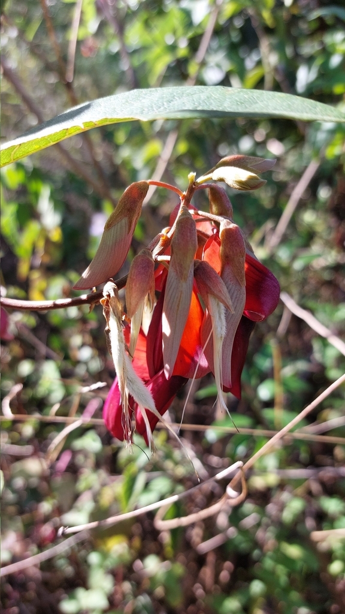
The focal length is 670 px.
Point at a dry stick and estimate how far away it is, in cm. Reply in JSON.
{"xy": [150, 506], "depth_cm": 17.6}
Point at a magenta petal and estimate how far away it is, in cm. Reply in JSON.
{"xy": [239, 354], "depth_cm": 14.0}
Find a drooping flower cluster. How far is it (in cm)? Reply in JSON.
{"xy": [180, 298], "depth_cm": 12.6}
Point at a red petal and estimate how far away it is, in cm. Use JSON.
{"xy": [191, 343], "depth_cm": 13.9}
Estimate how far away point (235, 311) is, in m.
0.132
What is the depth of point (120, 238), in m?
0.137
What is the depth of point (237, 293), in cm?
13.3
